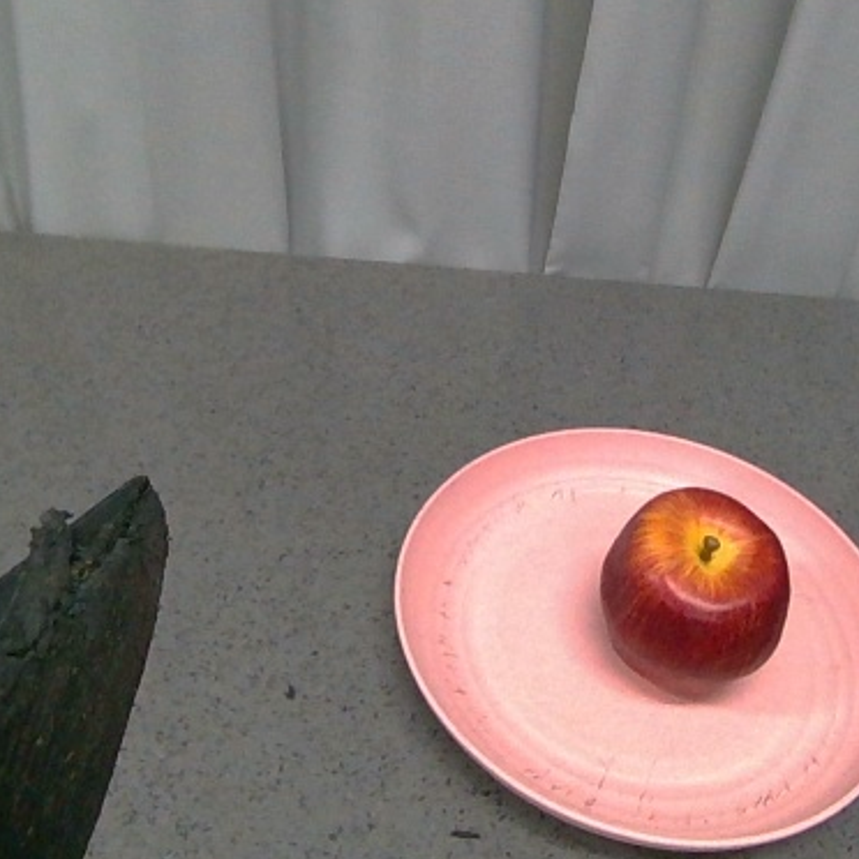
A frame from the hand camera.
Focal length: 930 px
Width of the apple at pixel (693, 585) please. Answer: 3.0 in
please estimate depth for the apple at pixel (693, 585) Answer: 14.5 in
